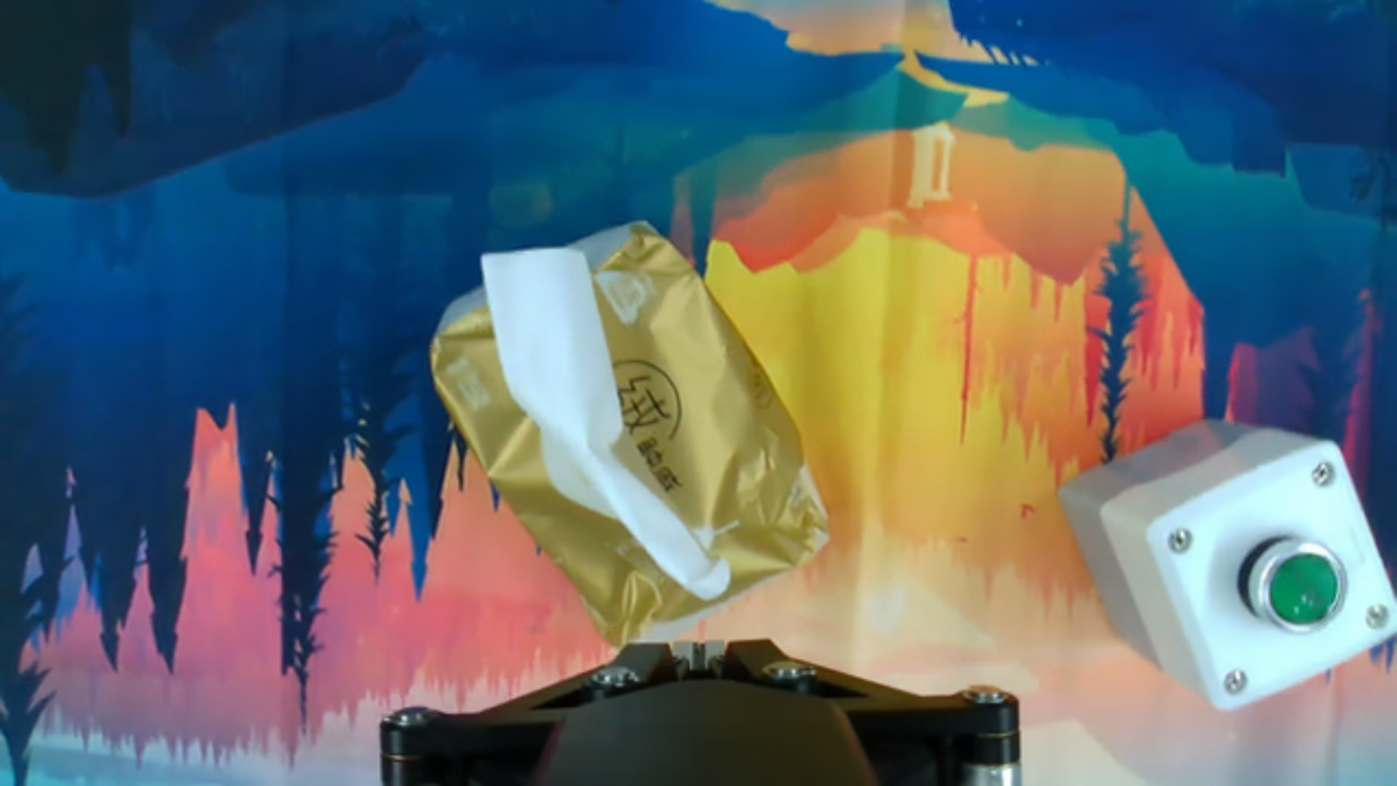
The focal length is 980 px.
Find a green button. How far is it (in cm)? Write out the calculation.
Location: (1234, 555)
Edges: (1182, 431), (1288, 687)
Apparent size = sqrt((1288 - 1182)^2 + (687 - 431)^2) = 277 px
Physical size ≈ 9.7 cm
Depth = focal length * physical size / apparent size = 980 * 9.7 / 277 = 34.3 cm
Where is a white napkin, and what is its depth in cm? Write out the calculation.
Location: (572, 394)
Edges: (514, 252), (658, 564)
Apparent size = sqrt((658 - 514)^2 + (564 - 252)^2) = 344 px
Physical size ≈ 10.2 cm
Depth = focal length * physical size / apparent size = 980 * 10.2 / 344 = 29.1 cm
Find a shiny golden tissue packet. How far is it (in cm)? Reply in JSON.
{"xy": [697, 446], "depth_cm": 31.9}
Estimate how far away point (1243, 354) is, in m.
0.385
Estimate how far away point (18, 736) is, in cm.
37.2
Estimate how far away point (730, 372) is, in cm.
32.7
